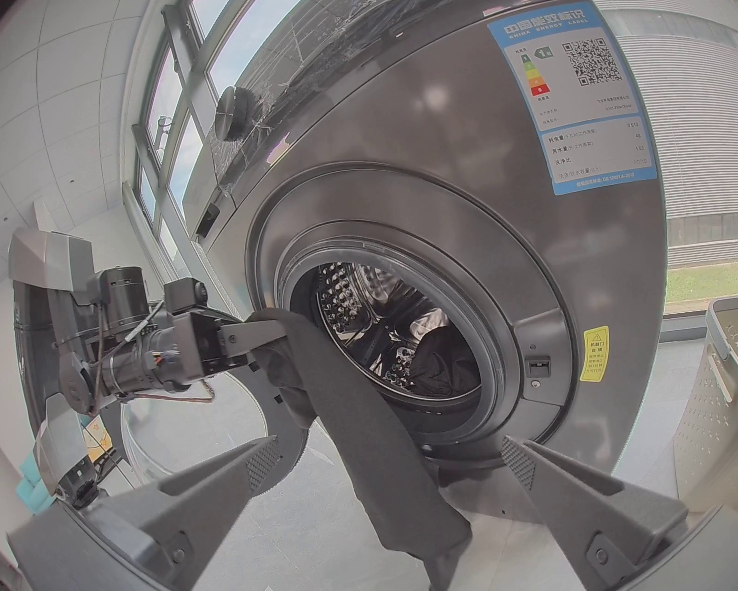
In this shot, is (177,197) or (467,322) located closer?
(467,322)

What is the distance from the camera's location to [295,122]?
17.3cm

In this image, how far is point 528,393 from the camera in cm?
18.7

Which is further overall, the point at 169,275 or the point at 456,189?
the point at 169,275

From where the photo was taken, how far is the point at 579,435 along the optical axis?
0.532ft

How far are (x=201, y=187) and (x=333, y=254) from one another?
0.253 m

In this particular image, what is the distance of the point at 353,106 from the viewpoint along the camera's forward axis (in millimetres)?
146

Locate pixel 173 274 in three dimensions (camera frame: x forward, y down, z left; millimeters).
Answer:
(2749, -330, 2656)

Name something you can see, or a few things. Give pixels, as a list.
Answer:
- garment [375,454]

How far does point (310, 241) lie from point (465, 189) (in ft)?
0.537

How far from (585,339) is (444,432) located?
0.233 metres

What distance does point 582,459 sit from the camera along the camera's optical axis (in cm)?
16.9

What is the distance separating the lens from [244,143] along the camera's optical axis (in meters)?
0.208

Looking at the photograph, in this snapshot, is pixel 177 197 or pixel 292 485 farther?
pixel 177 197

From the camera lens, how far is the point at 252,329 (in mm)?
201

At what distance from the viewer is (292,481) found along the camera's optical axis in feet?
2.212

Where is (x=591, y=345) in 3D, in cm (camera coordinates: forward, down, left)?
(13.0, 3.4, -16.3)

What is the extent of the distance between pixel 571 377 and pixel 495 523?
46.6 centimetres
